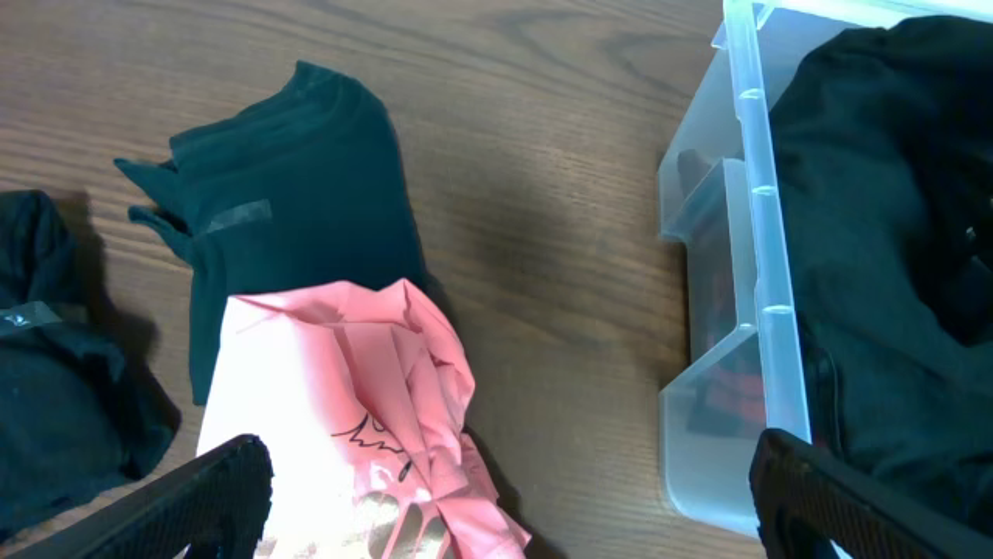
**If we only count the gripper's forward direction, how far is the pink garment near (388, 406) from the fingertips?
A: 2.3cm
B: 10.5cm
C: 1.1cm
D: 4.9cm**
B

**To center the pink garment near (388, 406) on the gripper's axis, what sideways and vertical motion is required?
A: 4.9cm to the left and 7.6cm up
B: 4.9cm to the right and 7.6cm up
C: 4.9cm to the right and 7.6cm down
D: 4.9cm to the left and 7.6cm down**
D

